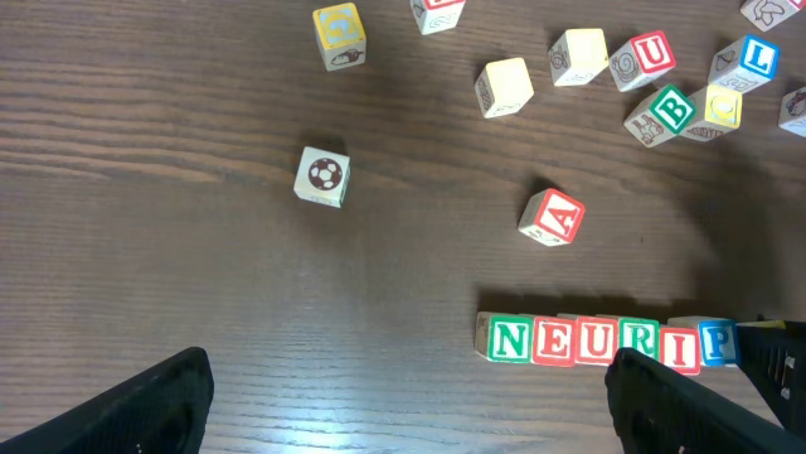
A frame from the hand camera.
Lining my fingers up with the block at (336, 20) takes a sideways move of 5cm left.
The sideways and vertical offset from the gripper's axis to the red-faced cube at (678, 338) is 19cm right and 12cm down.
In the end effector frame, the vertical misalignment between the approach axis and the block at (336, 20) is 8cm up.
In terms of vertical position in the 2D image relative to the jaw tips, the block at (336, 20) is further up.
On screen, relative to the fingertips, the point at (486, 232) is higher.
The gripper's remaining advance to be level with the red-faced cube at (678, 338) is 15cm.
